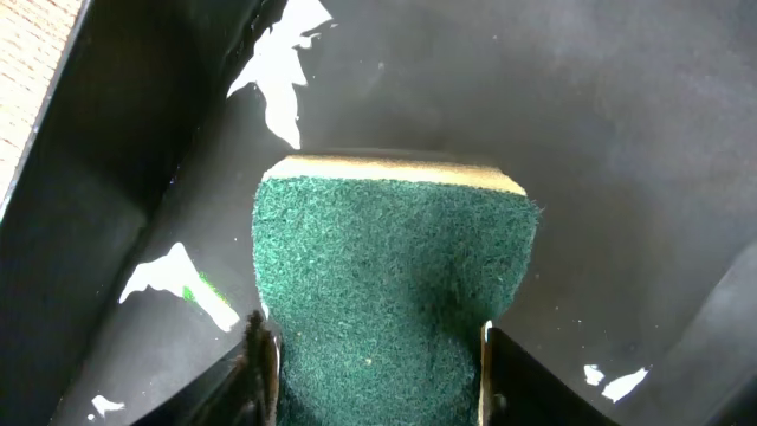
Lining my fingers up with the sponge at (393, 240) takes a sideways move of 0.4 centimeters to the right.
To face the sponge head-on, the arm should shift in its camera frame up.
